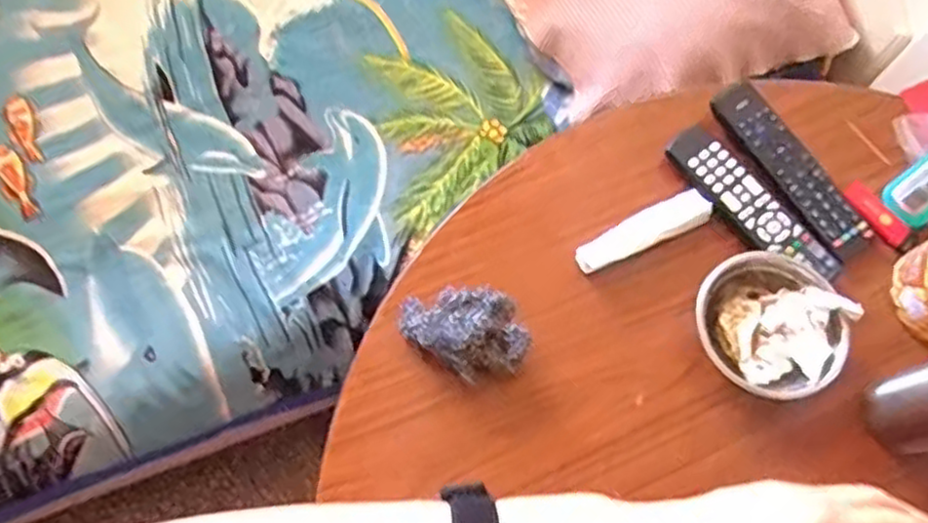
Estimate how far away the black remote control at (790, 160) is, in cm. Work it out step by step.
Edges: (724, 90), (860, 249)
True span across the line of sight ≈ 20.1 cm
Apparent span = √((860 - 724)² + (249 - 90)²) = 209 px
Focal length ≈ 720 px
Depth = focal length × true span / apparent span = 720 × 20.1 / 209 = 69.2 cm
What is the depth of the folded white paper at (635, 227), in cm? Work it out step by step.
Edges: (574, 260), (709, 201)
True span across the line of sight ≈ 13.4 cm
Apparent span = √((709 - 574)² + (260 - 201)²) = 147 px
Depth = focal length × true span / apparent span = 720 × 13.4 / 147 = 65.6 cm
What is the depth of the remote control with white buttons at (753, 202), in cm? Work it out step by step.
Edges: (684, 130), (831, 279)
True span across the line of sight ≈ 19.8 cm
Apparent span = √((831 - 684)² + (279 - 130)²) = 209 px
Depth = focal length × true span / apparent span = 720 × 19.8 / 209 = 68.2 cm
